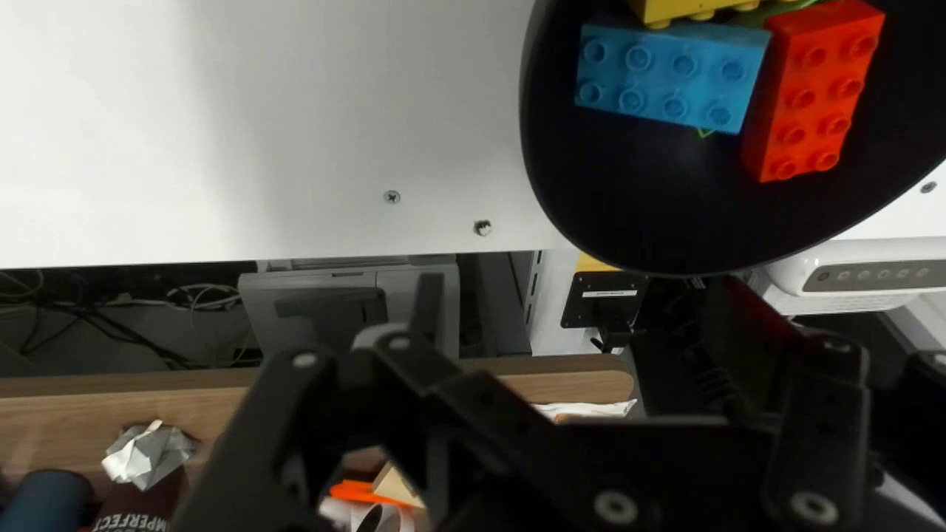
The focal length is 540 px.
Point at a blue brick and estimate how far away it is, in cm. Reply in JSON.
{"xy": [671, 74], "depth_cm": 20.4}
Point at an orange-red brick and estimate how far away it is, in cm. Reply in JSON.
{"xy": [825, 35], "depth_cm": 18.9}
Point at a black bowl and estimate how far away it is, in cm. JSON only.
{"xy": [648, 193], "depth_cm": 24.3}
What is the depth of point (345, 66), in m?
0.22
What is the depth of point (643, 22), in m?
0.20
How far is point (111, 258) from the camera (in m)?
0.27
